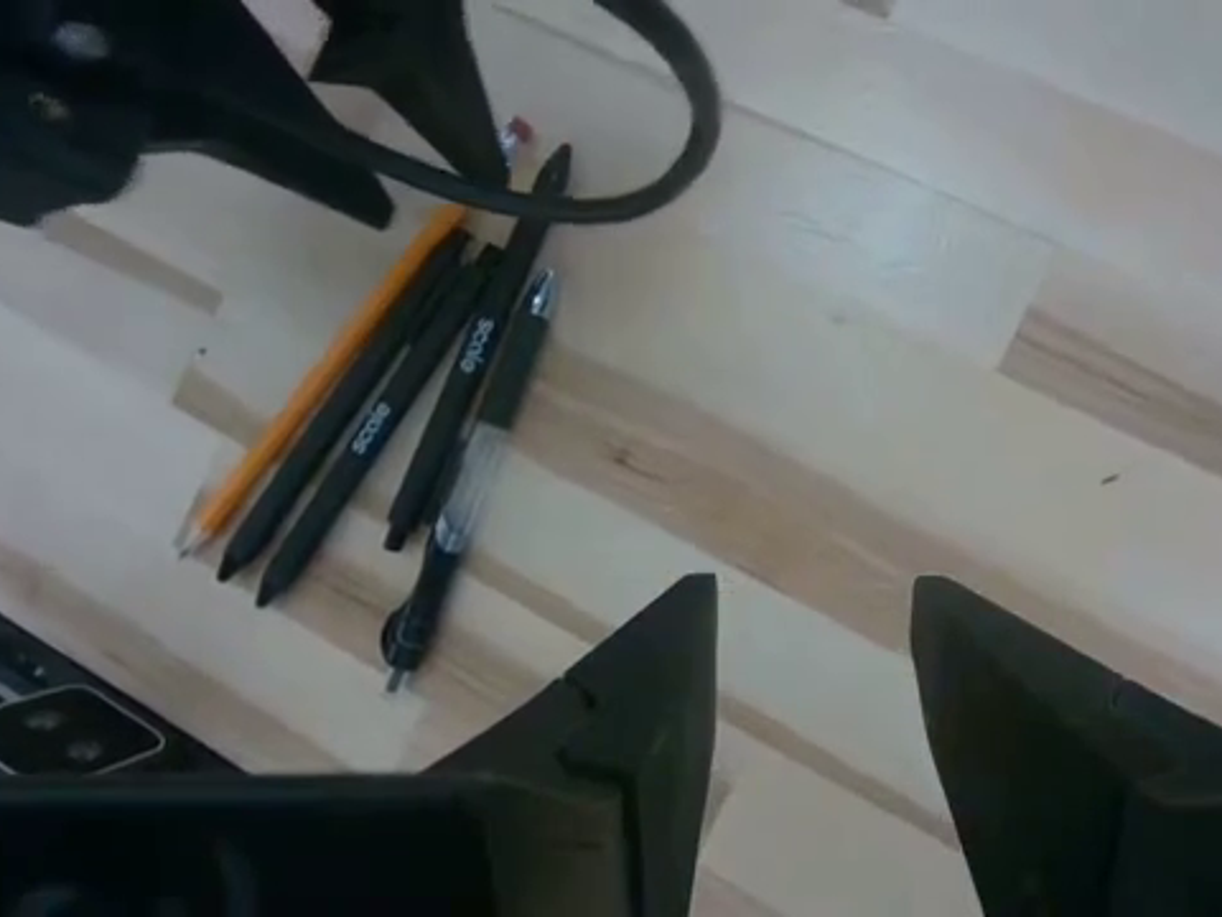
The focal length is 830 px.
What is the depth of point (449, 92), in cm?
22.6
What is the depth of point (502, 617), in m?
0.272
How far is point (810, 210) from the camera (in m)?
0.263
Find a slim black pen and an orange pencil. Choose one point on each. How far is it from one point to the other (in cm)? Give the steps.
Slim black pen: pixel (421, 294), depth ≈ 27.8 cm
Orange pencil: pixel (230, 497), depth ≈ 28.6 cm
Difference across the image ≈ 9.9 cm
Depth difference = 28.6 − 27.8 = 0.8 cm
Distance = √(difference across the image² + depth difference²) = √(9.9² + 0.8²) = 9.9 cm
